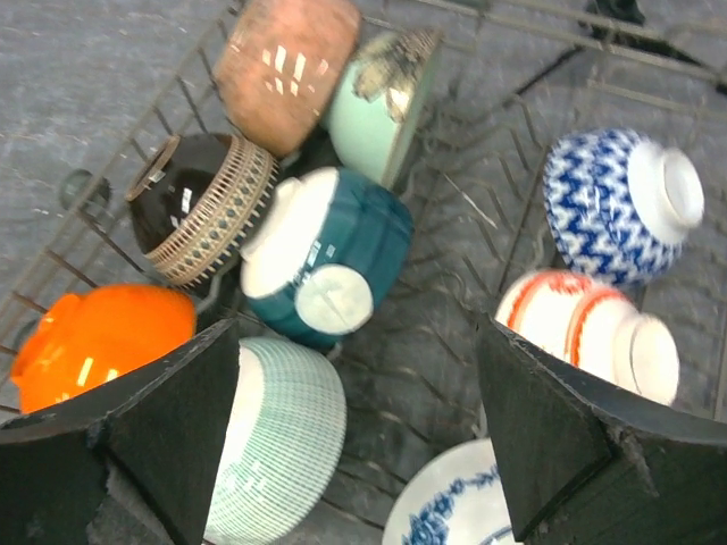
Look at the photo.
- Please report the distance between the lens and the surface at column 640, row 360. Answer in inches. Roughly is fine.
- 10in.
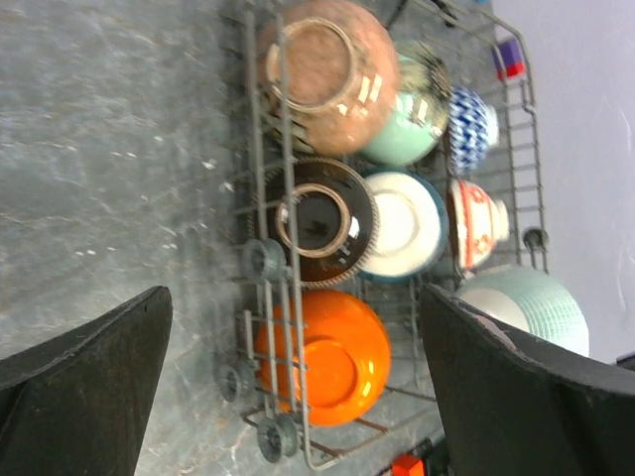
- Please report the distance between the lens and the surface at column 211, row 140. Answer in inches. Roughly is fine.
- 14in.
